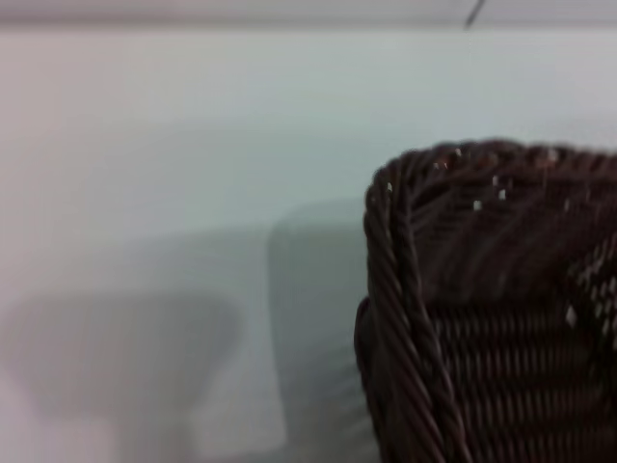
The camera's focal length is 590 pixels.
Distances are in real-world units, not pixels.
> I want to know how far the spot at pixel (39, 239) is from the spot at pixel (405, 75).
28.6 centimetres
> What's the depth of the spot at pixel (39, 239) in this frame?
32.4 centimetres
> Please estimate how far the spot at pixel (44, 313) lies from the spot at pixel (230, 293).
9.6 centimetres
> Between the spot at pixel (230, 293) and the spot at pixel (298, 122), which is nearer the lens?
the spot at pixel (230, 293)
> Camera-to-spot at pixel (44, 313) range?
30.5 centimetres
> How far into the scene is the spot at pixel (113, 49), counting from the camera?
39.4 centimetres
